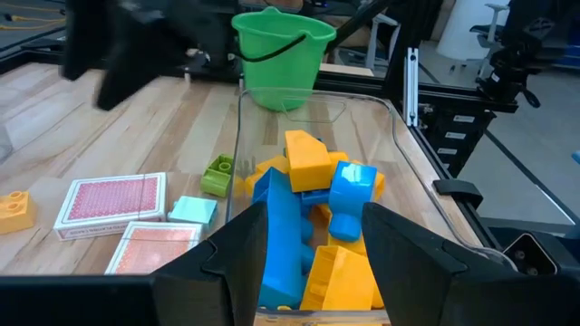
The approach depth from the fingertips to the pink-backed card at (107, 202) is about 0.160 metres.
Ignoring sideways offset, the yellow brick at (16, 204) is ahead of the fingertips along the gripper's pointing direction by 0.141 metres.
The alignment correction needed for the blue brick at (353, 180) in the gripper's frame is 0.039 metres to the right and 0.036 metres down.
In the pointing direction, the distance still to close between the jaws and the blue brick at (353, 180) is 0.120 metres.
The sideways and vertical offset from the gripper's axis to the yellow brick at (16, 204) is 0.263 metres to the left and 0.069 metres down.
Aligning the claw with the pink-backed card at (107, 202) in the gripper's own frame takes 0.192 metres to the left and 0.076 metres down.
